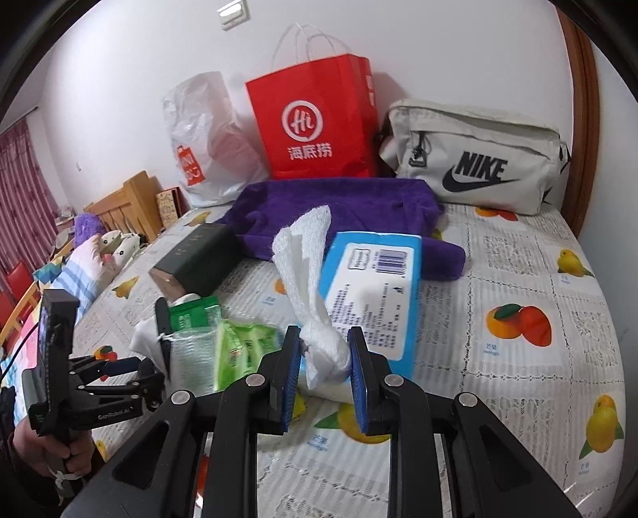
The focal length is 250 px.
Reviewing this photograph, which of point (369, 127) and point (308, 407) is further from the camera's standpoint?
point (369, 127)

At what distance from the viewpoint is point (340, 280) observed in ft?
0.66

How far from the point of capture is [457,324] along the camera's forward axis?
210mm

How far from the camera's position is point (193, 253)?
283mm

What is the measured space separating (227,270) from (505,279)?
1.207ft

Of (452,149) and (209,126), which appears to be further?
(209,126)

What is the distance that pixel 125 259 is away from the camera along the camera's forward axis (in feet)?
3.17

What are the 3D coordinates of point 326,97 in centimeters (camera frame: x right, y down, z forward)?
(0.3, -30.6, 35.3)

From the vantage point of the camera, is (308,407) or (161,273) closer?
(308,407)

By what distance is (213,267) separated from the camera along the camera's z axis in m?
0.31

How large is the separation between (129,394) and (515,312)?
38.0 cm

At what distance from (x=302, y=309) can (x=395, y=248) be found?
13.7cm

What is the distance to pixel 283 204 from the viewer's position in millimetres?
464

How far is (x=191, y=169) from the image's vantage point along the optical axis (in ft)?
1.54

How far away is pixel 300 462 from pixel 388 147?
48.0cm

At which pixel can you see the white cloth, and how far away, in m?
(307,279), 0.116 m

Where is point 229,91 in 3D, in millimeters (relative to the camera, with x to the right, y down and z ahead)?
(-259, -492, 501)

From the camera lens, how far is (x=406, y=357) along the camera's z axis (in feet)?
0.47
